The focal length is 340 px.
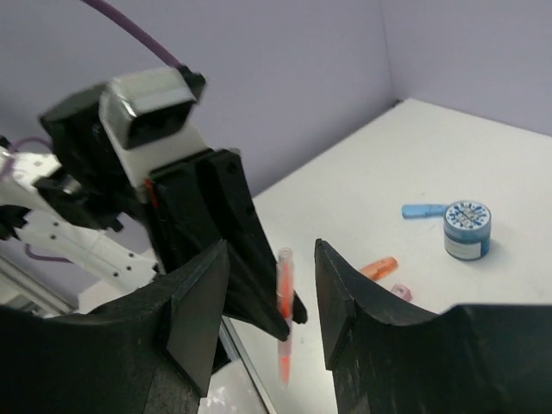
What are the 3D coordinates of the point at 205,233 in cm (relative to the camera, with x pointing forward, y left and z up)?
(21.0, 4.8, -1.8)

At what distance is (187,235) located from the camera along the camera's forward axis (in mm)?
206

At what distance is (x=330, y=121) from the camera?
907mm

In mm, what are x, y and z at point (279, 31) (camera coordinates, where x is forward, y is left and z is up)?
(733, 10, 377)

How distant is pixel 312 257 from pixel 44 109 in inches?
21.35

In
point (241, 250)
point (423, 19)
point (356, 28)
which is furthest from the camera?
point (356, 28)

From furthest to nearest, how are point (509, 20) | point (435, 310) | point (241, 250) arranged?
point (509, 20) > point (435, 310) > point (241, 250)

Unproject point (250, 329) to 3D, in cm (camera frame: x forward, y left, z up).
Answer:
(56.6, 5.5, -20.8)

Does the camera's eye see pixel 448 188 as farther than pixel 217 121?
No

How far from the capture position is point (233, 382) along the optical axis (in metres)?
0.500

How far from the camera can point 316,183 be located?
0.790 m

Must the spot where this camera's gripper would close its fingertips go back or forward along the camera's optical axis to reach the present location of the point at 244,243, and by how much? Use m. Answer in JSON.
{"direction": "forward", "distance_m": 0.076}

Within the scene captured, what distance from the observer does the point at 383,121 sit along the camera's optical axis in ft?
2.904

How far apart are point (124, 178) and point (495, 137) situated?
718mm

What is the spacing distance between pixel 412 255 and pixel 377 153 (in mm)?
309

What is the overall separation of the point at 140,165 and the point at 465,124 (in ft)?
2.495

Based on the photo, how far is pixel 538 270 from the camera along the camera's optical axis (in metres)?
0.473

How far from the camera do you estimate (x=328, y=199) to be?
0.734m

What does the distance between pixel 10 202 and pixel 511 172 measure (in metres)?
0.776

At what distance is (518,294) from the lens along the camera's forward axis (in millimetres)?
459

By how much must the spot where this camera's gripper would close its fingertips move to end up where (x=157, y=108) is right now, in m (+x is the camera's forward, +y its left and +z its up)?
(0.026, 0.060, 0.069)

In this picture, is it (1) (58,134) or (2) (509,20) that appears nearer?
(1) (58,134)

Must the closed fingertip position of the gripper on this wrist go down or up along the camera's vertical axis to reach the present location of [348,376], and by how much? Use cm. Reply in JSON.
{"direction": "down", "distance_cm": 1.9}

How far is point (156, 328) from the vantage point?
0.067 metres

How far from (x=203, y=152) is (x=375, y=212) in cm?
49.1

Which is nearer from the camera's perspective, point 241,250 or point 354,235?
point 241,250

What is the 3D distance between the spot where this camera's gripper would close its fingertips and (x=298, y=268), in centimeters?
48.7
